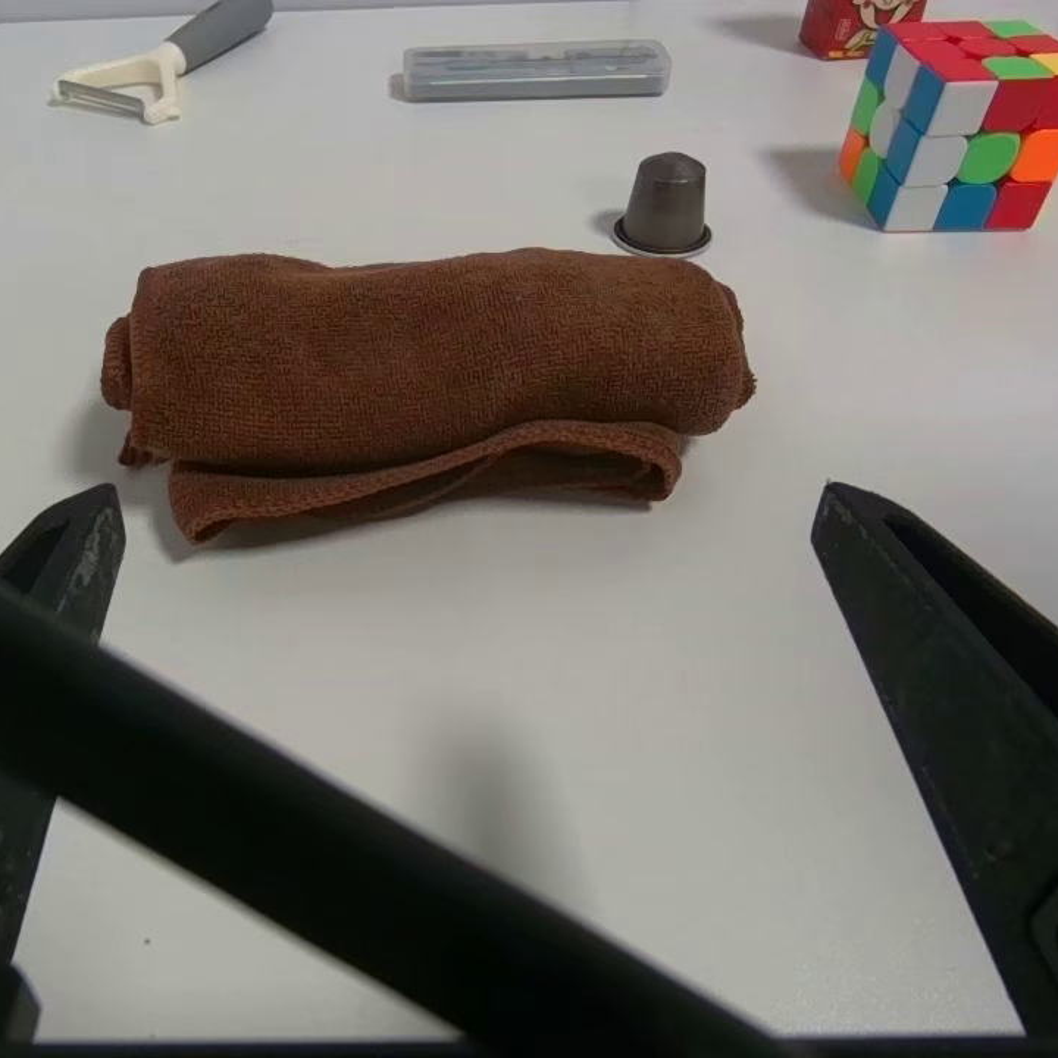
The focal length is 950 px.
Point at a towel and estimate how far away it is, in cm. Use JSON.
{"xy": [422, 384], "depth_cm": 23.2}
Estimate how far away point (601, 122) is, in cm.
43.0
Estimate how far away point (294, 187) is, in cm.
39.1
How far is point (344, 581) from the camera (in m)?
0.235
